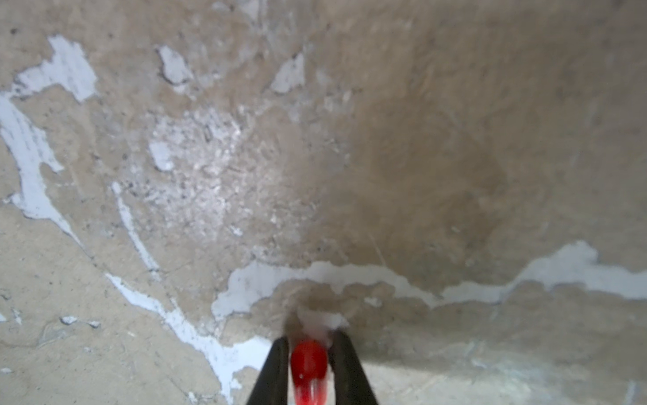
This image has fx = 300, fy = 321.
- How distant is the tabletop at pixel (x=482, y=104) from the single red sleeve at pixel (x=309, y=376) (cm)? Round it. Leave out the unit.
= 8
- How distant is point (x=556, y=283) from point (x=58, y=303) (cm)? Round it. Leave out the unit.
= 16
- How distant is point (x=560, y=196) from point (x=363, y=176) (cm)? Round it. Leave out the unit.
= 4
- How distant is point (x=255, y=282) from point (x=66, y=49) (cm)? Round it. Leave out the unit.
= 7
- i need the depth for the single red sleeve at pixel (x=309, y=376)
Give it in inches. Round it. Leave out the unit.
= 4
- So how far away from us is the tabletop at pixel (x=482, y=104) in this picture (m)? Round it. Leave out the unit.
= 0.06
